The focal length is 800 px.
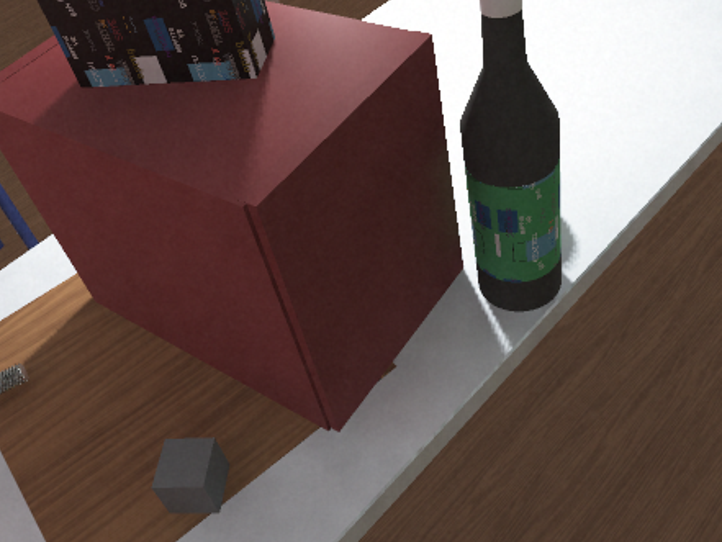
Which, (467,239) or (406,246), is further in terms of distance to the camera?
(467,239)

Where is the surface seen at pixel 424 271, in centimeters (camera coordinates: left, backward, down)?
(-5.6, -70.1, -0.1)

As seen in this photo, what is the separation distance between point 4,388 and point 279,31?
1.379 ft

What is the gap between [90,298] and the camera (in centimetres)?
83.1

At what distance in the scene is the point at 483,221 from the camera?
0.655m

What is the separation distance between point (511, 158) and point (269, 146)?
0.185 metres

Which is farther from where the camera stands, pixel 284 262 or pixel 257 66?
pixel 257 66

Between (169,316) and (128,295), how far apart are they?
57 millimetres

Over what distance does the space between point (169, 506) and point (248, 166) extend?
29.2cm

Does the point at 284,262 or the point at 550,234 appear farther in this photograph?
the point at 550,234

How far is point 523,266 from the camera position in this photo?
0.676 metres

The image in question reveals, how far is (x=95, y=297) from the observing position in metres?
0.815

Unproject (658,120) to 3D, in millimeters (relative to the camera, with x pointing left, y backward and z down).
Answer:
(-324, -861, -164)

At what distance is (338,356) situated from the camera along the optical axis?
24.65 inches

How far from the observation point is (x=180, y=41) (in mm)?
570

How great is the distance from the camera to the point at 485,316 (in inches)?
28.48

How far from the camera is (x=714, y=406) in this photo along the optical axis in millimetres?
1551
